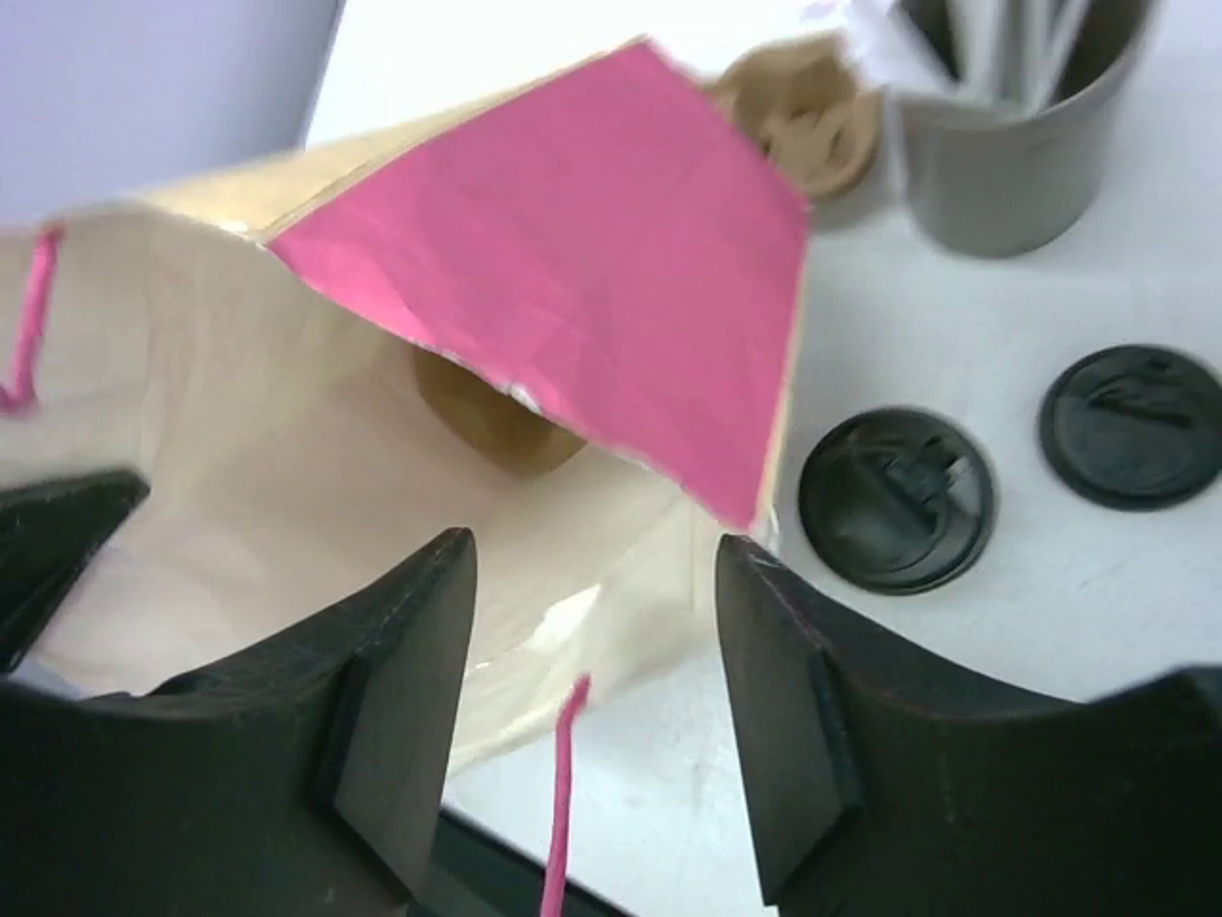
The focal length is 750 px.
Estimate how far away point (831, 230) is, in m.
0.49
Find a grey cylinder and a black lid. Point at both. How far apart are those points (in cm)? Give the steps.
Grey cylinder: at (999, 186), depth: about 37.1 cm
Black lid: at (898, 501), depth: about 34.1 cm
Gap across the image: about 16.8 cm
Depth gap = 37.1 - 34.1 = 3.0 cm
Distance = sqrt(gap across the image^2 + depth gap^2) = sqrt(16.8^2 + 3.0^2) = 17.1 cm
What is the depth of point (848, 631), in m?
0.09
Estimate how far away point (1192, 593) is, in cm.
38.7
